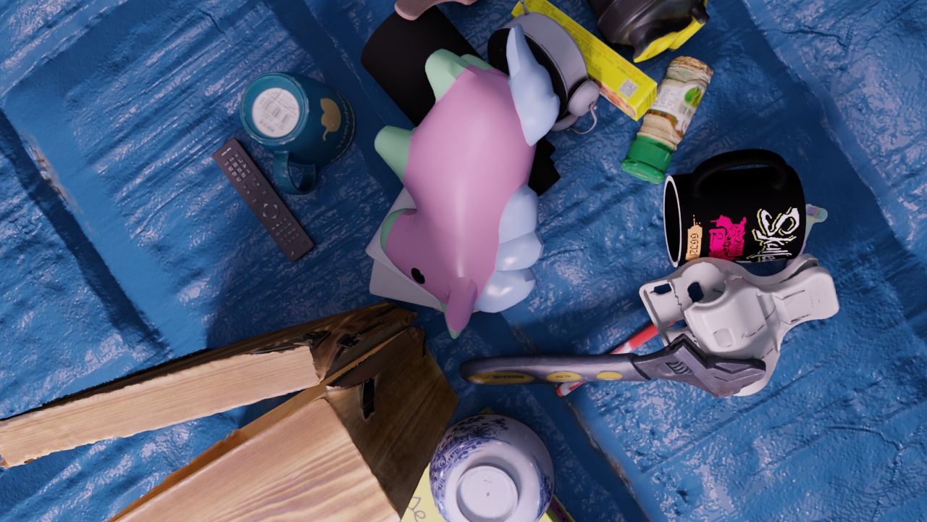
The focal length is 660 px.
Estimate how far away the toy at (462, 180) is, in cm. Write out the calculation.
Opposite edges: (516, 25), (480, 311)
Real size across the line of sight: about 22.4 cm
Size in the image = sqrt((516 - 480)^2 + (311 - 25)^2) = 288 px
Depth = focal length * real size / size in the image = 660 * 22.4 / 288 = 51.3 cm
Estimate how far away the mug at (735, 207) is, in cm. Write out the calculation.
Opposite edges: (663, 207), (805, 207)
Real size across the line of sight: about 12.2 cm
Size in the image = 805 - 663 = 142 px
Depth = focal length * real size / size in the image = 660 * 12.2 / 142 = 56.7 cm
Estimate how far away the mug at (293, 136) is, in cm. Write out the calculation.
Opposite edges: (298, 74), (298, 194)
Real size across the line of sight: about 11.2 cm
Size in the image = 194 - 74 = 120 px
Depth = focal length * real size / size in the image = 660 * 11.2 / 120 = 61.6 cm
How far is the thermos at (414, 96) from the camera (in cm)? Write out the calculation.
Opposite edges: (388, 16), (541, 194)
Real size across the line of sight: about 21.4 cm
Size in the image = sqrt((541 - 388)^2 + (194 - 16)^2) = 235 px
Depth = focal length * real size / size in the image = 660 * 21.4 / 235 = 60.1 cm
